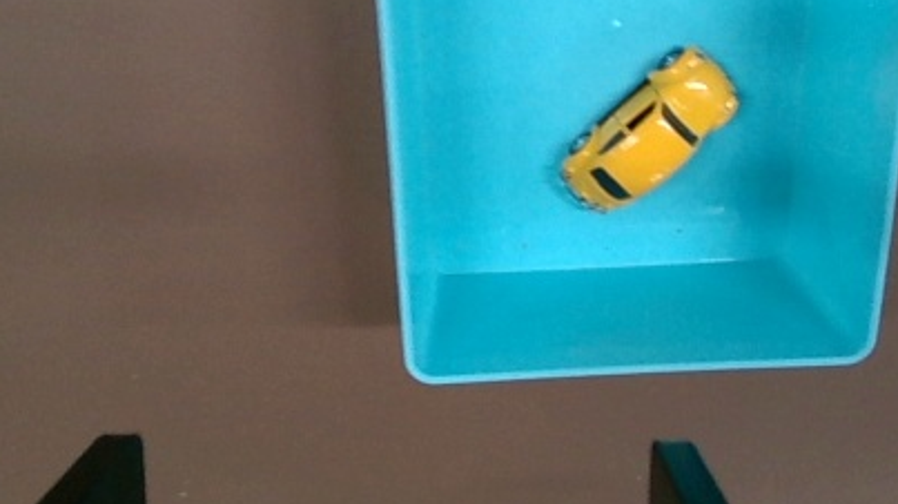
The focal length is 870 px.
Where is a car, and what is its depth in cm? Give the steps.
Position in the image: (649, 128)
Edges: (581, 201), (721, 67)
Apparent span = √((721 − 581)² + (201 − 67)²) = 194 px
Real span ≈ 10.8 cm
Distance from the camera = focal length × real span / apparent span = 870 × 10.8 / 194 = 48.4 cm
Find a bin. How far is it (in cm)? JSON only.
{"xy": [391, 34], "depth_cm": 38.3}
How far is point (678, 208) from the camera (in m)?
0.53
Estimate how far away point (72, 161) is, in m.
0.51
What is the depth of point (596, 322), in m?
0.48
